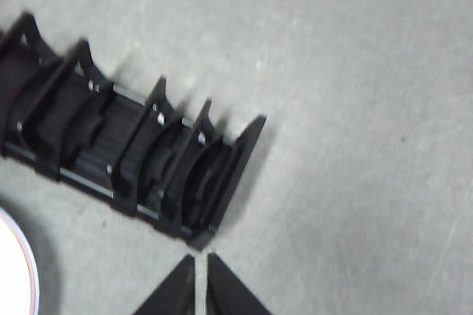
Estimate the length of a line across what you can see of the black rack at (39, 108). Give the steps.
True size ≈ 12.2 cm
Edge pixels: (35, 169), (89, 49)
Apparent size = √((89 - 35)² + (169 - 49)²) = 132 px
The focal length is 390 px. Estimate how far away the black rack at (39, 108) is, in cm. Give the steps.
Depth = focal length × true size / apparent size = 390 × 12.2 / 132 = 36.0 cm
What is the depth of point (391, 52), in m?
0.512
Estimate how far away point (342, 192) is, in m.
0.424
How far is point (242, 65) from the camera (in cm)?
46.7
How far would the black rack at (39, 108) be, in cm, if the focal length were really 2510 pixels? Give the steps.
Depth = focal length × true size / apparent size = 2510 × 12.2 / 132 = 232.0 cm
